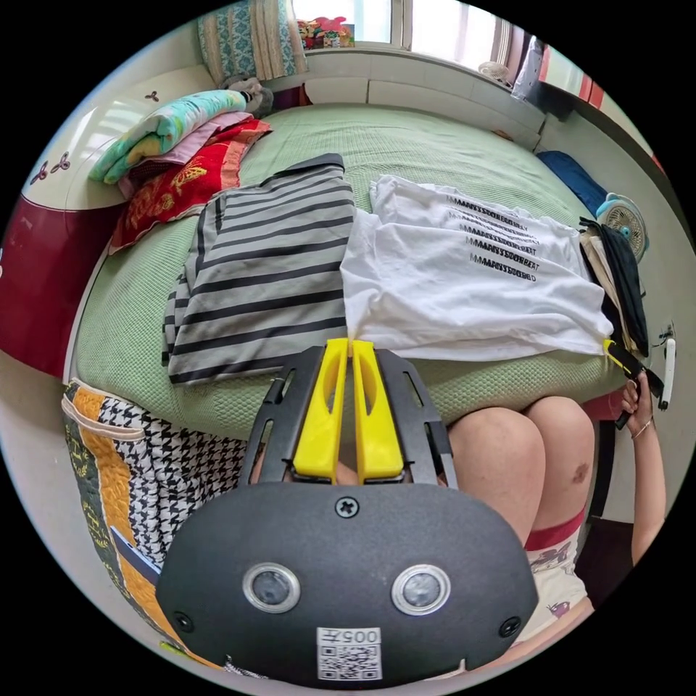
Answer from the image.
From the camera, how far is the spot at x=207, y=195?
I'd estimate 14.3in.
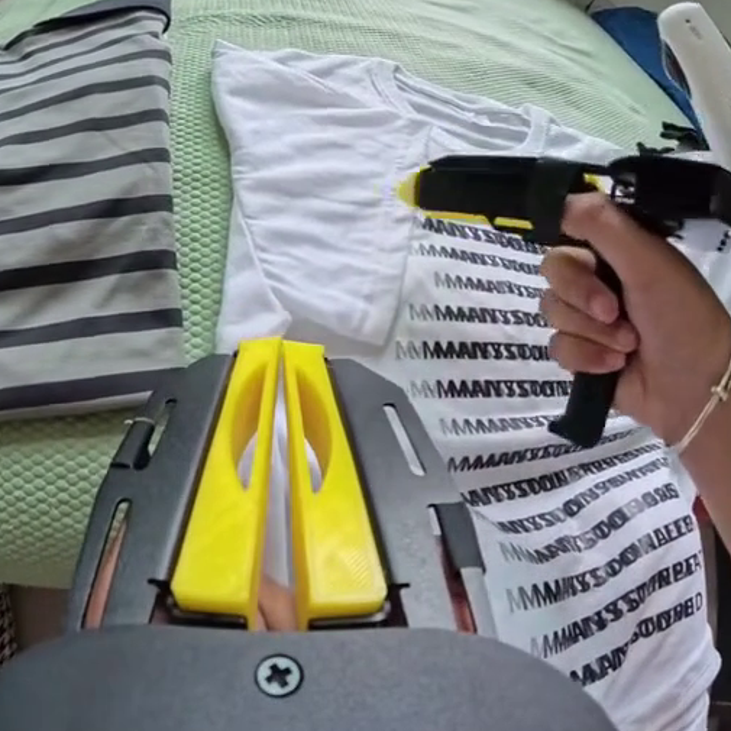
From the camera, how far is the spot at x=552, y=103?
I'd estimate 22.4in.
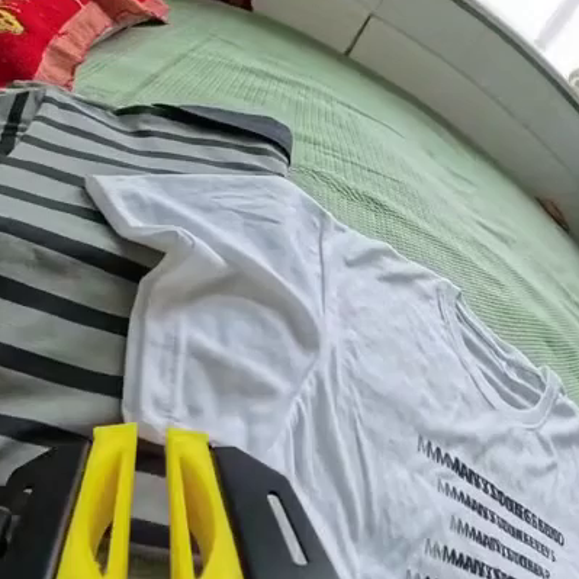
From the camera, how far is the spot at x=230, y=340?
I'd estimate 10.7in.
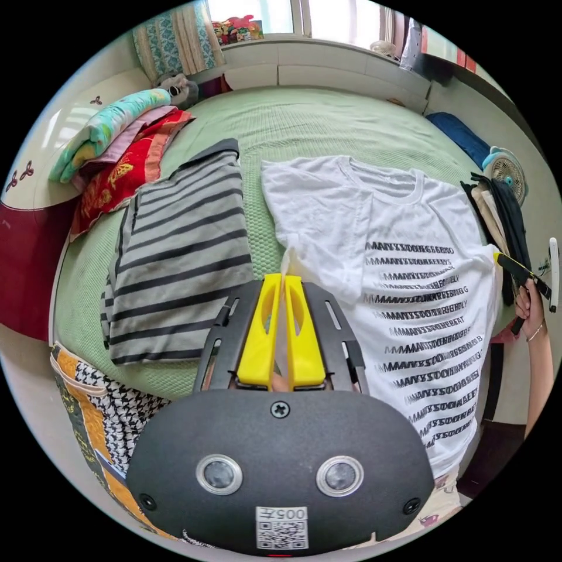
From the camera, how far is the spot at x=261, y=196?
I'd estimate 11.4in.
